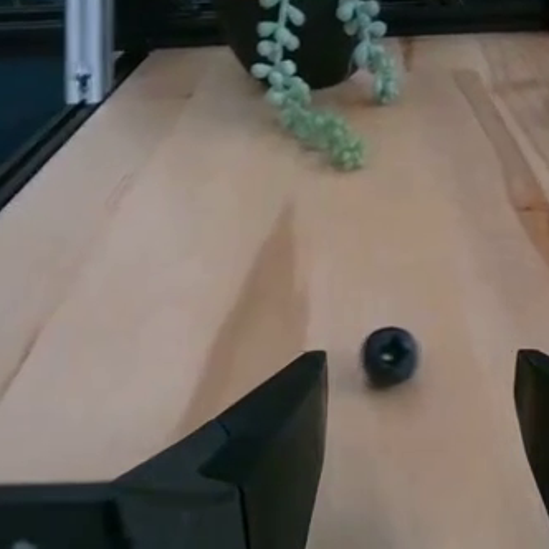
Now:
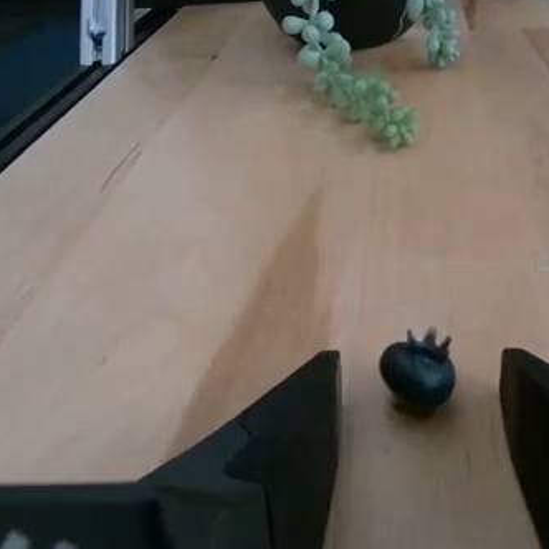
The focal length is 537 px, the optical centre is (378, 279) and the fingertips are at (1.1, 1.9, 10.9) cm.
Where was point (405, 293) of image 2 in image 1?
[363, 285]
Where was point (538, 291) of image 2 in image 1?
[461, 277]
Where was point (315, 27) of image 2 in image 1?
[279, 72]
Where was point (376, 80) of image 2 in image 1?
[331, 115]
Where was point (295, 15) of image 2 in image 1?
[261, 63]
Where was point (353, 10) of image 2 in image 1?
[309, 57]
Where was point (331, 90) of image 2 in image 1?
[294, 124]
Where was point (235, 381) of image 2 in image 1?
[232, 374]
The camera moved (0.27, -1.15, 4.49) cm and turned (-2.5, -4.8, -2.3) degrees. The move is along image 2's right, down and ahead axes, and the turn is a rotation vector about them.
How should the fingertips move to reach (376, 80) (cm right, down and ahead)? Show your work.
In image 1: (331, 115)
Lens distortion: small
Without the rotation = (331, 115) rotated by (2.5, 4.8, 2.3) degrees = (383, 89)
Shift in y = 89 - 80 = 9 px, too small to triangulate
Depth ≈ 20.8 cm
Right of the camera = (x - centre x) · depth / focal length = (376 - 378) · 20.8 / 537 = -0.1 cm
Down from the camera = (y - centre y) · depth / focal length = (80 - 279) · 20.8 / 537 = -7.7 cm
Offset = (right, down, depth) - fingertips = (-0.1, -7.7, 20.8) - (1.1, 1.9, 10.9) = (-1.2, -9.6, 9.9) cm
If I closed now, would that point be between the fingertips? no
